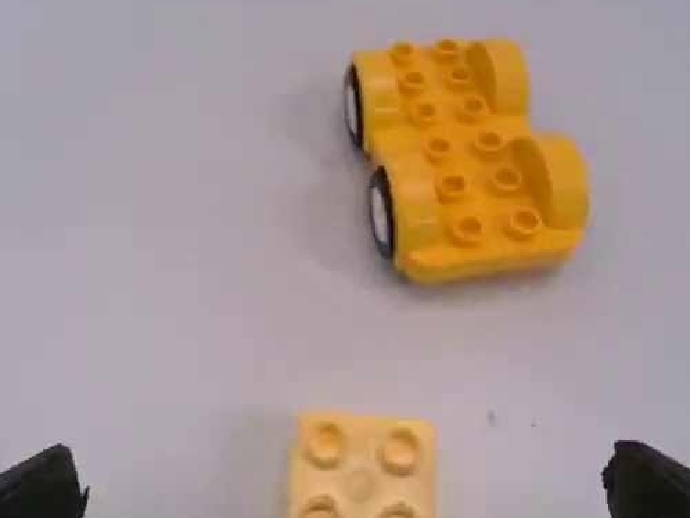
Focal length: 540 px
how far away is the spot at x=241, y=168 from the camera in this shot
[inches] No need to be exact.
8
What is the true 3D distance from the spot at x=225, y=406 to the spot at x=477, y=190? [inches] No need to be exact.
4
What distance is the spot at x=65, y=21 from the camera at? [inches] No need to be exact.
10
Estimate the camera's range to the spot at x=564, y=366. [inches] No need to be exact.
6
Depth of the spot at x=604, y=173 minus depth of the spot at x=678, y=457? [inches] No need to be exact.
2
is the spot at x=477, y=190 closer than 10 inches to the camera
yep
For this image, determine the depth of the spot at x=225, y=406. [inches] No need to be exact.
6
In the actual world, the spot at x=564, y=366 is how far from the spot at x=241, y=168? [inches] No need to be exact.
5
